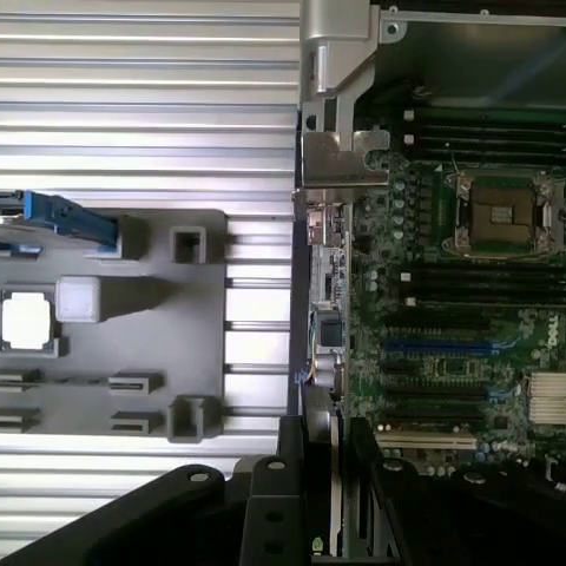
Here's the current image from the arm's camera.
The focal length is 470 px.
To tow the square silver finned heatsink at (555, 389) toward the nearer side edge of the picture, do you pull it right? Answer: yes
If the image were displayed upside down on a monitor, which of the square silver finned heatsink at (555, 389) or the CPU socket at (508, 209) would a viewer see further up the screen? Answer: the square silver finned heatsink
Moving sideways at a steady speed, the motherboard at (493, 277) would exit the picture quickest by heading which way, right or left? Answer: right
